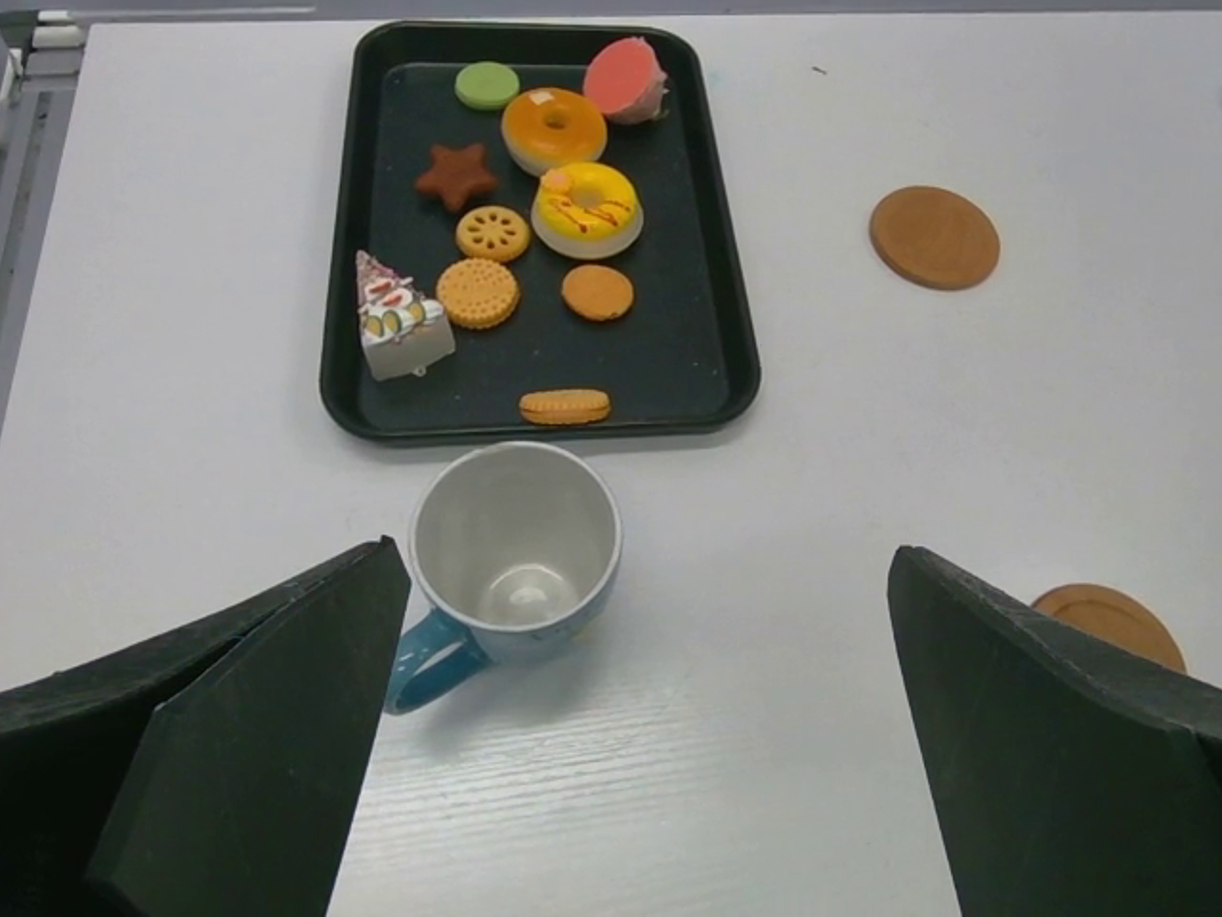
the small pastry at 554,128 grasp width - 0.067 metres
the black tray camera distance - 0.494 metres
closer one (the blue cup, the small pastry at 554,128) - the blue cup
